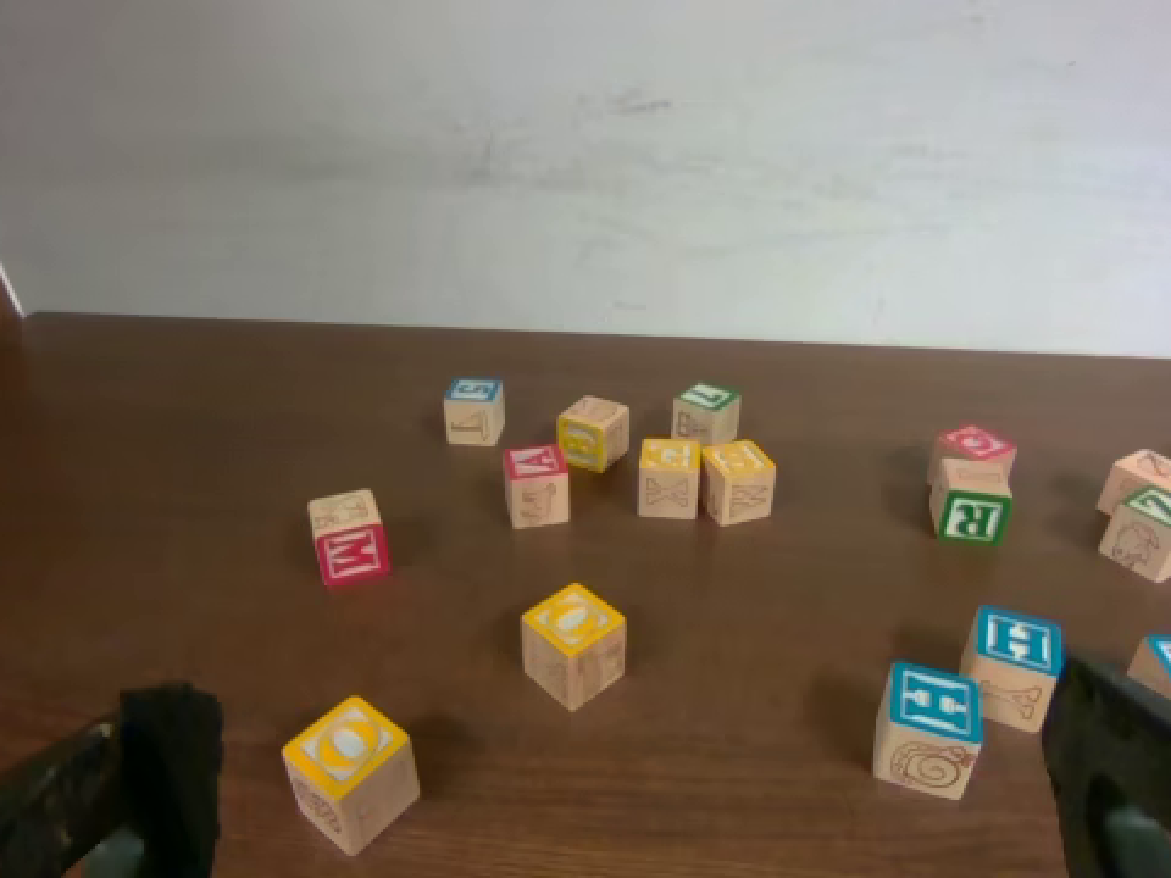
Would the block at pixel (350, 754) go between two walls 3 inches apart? yes
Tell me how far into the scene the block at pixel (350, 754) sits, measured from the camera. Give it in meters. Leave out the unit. 0.254
